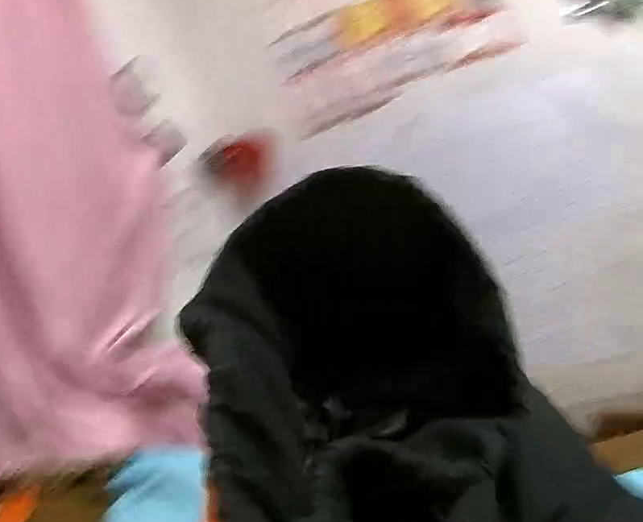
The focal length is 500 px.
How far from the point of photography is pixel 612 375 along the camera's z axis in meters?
1.767

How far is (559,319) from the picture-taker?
1.843 m

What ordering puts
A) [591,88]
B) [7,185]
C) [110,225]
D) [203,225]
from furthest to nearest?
[203,225], [591,88], [110,225], [7,185]

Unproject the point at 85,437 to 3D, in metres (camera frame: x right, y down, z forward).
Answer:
(-0.496, 0.346, 0.886)

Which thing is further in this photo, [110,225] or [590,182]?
[590,182]

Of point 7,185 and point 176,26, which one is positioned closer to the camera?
point 7,185

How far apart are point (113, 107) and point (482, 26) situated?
1463mm

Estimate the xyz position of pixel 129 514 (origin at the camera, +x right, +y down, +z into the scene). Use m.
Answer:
(-0.351, 0.439, 0.746)

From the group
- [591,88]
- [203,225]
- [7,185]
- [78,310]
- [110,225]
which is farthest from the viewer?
[203,225]

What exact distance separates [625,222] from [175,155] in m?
1.896

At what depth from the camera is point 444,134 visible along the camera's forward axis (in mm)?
1939

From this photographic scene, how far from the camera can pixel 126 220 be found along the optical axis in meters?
1.505

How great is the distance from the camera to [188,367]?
1.097 metres

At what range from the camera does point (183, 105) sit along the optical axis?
2246 millimetres

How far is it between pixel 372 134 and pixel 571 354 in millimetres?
1238

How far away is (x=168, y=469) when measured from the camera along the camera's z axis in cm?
79.5

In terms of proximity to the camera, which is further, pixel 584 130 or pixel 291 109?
pixel 291 109

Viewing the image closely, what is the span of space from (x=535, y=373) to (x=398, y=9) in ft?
5.473

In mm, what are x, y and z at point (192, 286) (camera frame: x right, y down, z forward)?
(-508, 91, 1904)

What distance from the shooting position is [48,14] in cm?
131.3

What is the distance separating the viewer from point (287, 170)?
2.197 metres

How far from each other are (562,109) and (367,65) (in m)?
0.825

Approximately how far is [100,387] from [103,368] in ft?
0.221
